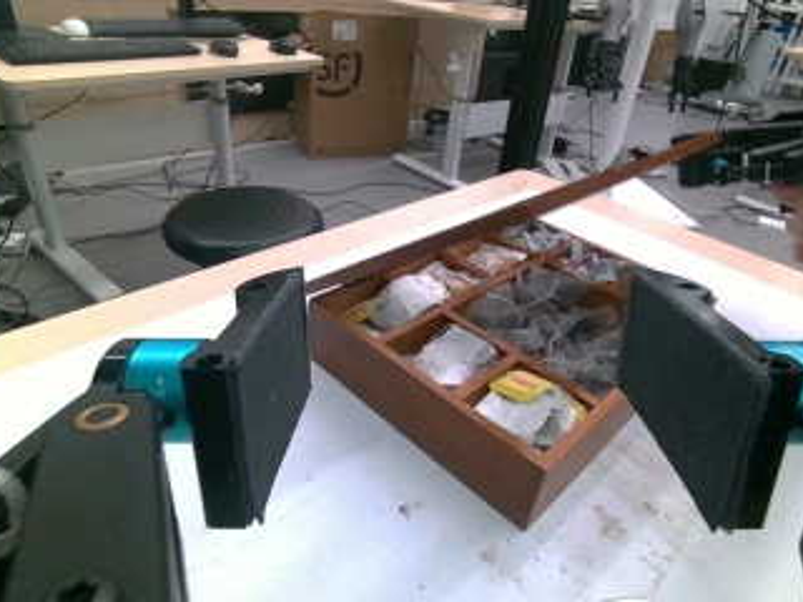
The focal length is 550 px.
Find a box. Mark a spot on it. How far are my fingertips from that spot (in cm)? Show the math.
Where the fingertips would meet: at (466, 331), depth ≈ 11.2 cm
Box: at (352, 96), depth ≈ 256.3 cm
Ahead = object depth - fingertip depth = 256.3 - 11.2 = 245.1 cm
Right of the fingertips ≈ -30.3 cm
Down from the fingertips ≈ -96.3 cm
Distance = sqrt(ahead^2 + right^2 + down^2) = sqrt(245.1^2 + (-30.3)^2 + (-96.3)^2) = 265.1 cm
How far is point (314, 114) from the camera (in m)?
2.524
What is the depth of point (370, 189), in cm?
242.2
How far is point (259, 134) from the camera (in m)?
2.684
